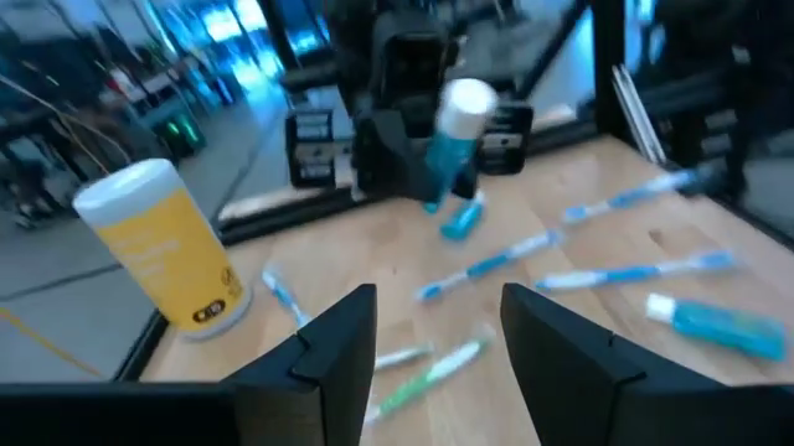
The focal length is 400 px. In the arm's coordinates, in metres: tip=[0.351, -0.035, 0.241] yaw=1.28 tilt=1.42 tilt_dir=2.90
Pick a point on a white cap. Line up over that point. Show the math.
White cap: pixel (469, 98)
Where the gripper would land: below the picture
Gap right in the picture ≈ 0.029 m
Gap up in the picture ≈ 0.105 m
Picture right, in the arm's axes = (cos(yaw), sin(yaw)) = (cos(1.28), sin(1.28)) = (0.287, 0.958)
Picture up, in the arm's axes = (-sin(yaw), cos(yaw)) = (-0.958, 0.287)
Move = gap right · picture right + gap up · picture up = 0.029 · (0.287, 0.958) + 0.105 · (-0.958, 0.287) = (-0.092, 0.058) m
Goal = tip + move = (0.351, -0.035) + (-0.092, 0.058) = (0.259, 0.023) m
Length of the move = √((-0.092)² + 0.058²) = 0.109 m
Lined up to begin with (within 0.02 m)? 0.109 ≥ 0.02, so no
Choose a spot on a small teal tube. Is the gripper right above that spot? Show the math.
Small teal tube: pixel (740, 330)
Where the gripper would land: below the picture
Gap right in the picture ≈ 0.202 m
Gap up in the picture ≈ 0.148 m
Picture right, in the arm's axes = (cos(yaw), sin(yaw)) = (cos(1.28), sin(1.28)) = (0.287, 0.958)
Picture up, in the arm's axes = (-sin(yaw), cos(yaw)) = (-0.958, 0.287)
Move = gap right · picture right + gap up · picture up = 0.202 · (0.287, 0.958) + 0.148 · (-0.958, 0.287) = (-0.084, 0.236) m
Goal = tip + move = (0.351, -0.035) + (-0.084, 0.236) = (0.267, 0.201) m
Length of the move = √((-0.084)² + 0.236²) = 0.251 m
Lined up (within 0.02 m)? 0.251 ≥ 0.02, so no
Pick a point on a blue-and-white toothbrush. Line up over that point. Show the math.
Blue-and-white toothbrush: pixel (717, 260)
Where the gripper would land: below the picture
Gap right in the picture ≈ 0.241 m
Gap up in the picture ≈ 0.233 m
Picture right, in the arm's axes = (cos(yaw), sin(yaw)) = (cos(1.28), sin(1.28)) = (0.287, 0.958)
Picture up, in the arm's axes = (-sin(yaw), cos(yaw)) = (-0.958, 0.287)
Move = gap right · picture right + gap up · picture up = 0.241 · (0.287, 0.958) + 0.233 · (-0.958, 0.287) = (-0.154, 0.298) m
Goal = tip + move = (0.351, -0.035) + (-0.154, 0.298) = (0.197, 0.263) m
Length of the move = √((-0.154)² + 0.298²) = 0.335 m
Lined up to begin with (within 0.02 m)? 0.335 ≥ 0.02, so no
